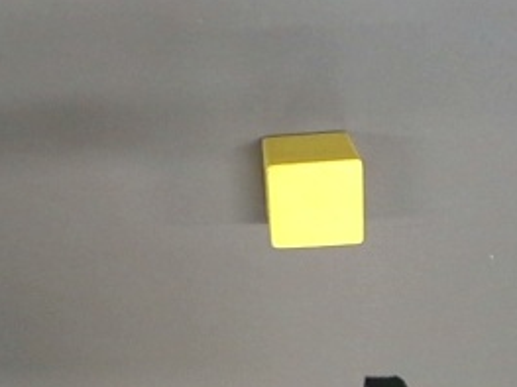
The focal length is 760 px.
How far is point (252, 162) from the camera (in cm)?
45.0
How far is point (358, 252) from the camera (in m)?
0.464
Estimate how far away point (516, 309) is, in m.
0.470
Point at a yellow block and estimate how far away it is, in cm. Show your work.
Pixel: (315, 191)
Edges: (311, 133), (318, 245)
Span in the image = √((318 − 311)² + (245 − 133)²) = 112 px
Real span ≈ 6.4 cm
Depth = focal length × real span / span in the image = 760 × 6.4 / 112 = 43.4 cm
